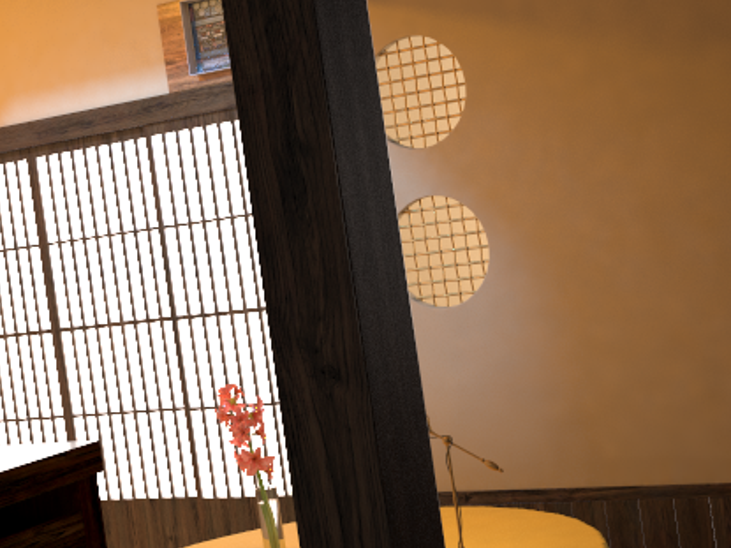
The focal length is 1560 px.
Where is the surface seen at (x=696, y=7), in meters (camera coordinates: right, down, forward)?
(1.11, -0.89, 5.24)

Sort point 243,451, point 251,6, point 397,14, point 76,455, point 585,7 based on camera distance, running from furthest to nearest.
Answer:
point 397,14 → point 585,7 → point 76,455 → point 243,451 → point 251,6

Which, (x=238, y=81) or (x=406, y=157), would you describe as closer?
(x=238, y=81)

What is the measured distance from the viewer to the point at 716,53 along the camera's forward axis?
5.23 meters

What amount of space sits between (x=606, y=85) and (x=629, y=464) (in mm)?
1325

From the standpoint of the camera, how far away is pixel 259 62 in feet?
4.99

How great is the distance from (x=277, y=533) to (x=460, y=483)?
2.03m

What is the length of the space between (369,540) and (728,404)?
13.2ft

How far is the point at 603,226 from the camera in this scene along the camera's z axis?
5486 millimetres

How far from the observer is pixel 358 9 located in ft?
5.13

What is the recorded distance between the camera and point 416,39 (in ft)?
23.5

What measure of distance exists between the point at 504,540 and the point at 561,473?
1850mm

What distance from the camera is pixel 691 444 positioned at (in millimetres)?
5423

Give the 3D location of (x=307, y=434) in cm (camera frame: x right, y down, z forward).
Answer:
(-6, 16, 154)

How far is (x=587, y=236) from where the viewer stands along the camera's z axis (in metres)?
5.52

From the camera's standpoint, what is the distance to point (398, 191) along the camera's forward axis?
585 cm

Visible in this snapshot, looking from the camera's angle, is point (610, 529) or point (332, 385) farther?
point (610, 529)

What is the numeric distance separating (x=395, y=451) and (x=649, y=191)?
3997 millimetres

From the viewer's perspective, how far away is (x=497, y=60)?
560 centimetres

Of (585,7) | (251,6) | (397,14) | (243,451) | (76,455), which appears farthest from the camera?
(397,14)

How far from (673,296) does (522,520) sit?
1.60 meters

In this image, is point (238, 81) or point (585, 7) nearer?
point (238, 81)

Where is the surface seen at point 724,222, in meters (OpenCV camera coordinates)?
(1.20, -0.17, 5.28)
